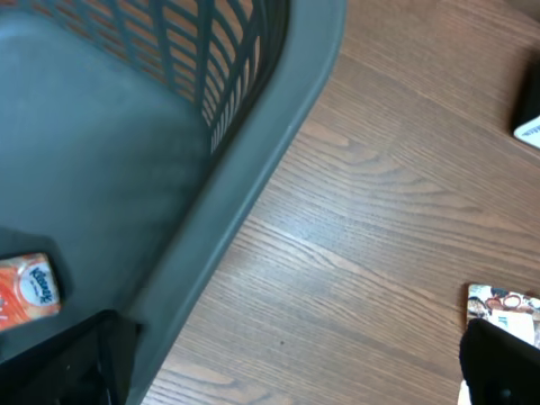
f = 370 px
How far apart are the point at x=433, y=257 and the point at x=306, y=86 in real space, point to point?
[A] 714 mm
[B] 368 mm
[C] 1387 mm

[B]

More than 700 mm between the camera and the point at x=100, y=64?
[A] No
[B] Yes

[A]

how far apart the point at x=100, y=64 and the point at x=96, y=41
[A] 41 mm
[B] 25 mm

[B]

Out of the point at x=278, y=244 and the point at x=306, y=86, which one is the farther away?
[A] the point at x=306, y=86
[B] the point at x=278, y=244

[B]

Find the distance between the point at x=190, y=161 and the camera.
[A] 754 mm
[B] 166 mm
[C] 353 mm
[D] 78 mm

[C]

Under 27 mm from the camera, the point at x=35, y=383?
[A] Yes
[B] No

[B]

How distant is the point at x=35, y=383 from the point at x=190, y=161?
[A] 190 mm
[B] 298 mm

[B]

